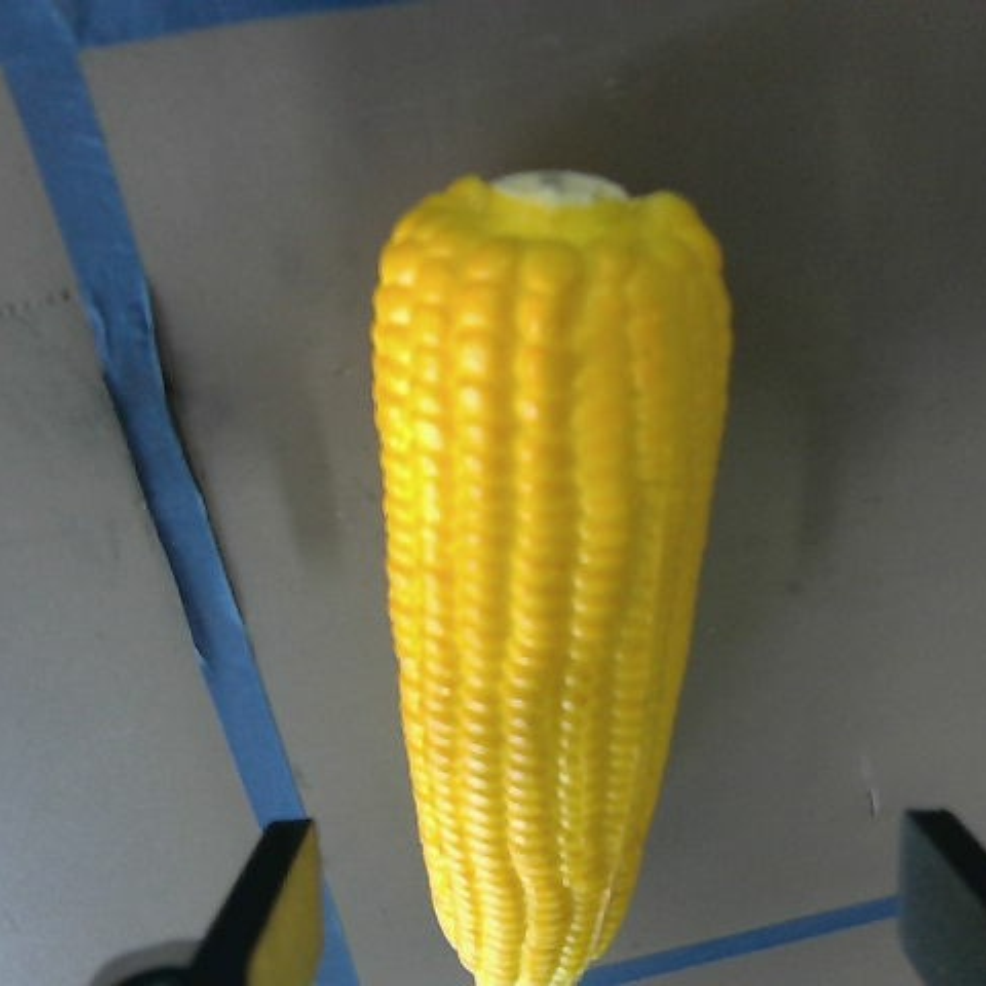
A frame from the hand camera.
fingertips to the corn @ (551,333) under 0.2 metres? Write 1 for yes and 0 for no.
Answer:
1
